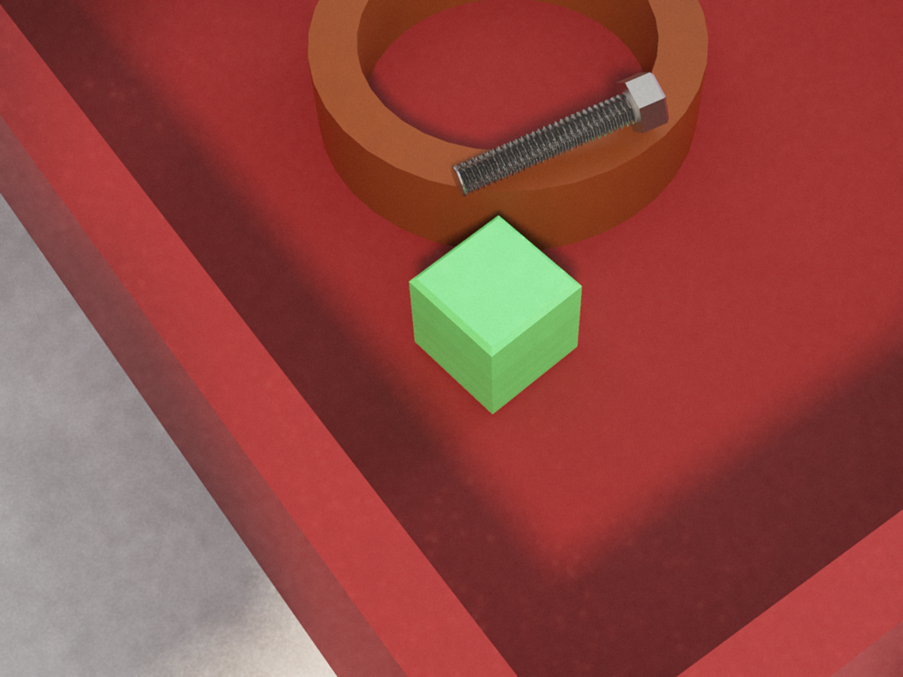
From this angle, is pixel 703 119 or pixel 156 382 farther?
pixel 703 119

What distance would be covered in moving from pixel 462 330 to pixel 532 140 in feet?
0.167

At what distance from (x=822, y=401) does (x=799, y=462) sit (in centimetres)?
1.7

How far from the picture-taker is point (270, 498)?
250 mm

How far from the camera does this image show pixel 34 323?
35.4 centimetres

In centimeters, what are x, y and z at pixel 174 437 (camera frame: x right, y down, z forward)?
(-6.3, 2.2, 32.8)

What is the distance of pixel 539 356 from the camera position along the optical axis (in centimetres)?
32.9

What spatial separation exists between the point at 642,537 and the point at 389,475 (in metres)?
0.058

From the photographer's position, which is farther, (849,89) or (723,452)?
(849,89)

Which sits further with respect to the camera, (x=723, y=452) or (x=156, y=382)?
(x=723, y=452)

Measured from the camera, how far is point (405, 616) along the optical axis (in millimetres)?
230

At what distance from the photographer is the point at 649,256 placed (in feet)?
1.168

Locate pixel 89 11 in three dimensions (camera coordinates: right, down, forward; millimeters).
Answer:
(-102, -92, 409)

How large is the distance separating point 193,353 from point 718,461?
0.127m

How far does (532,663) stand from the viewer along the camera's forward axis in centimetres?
30.0

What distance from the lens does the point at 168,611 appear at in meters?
0.312

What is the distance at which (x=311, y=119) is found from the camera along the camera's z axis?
384 mm

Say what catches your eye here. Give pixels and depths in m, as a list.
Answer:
- bolt (571, 132): 0.335 m
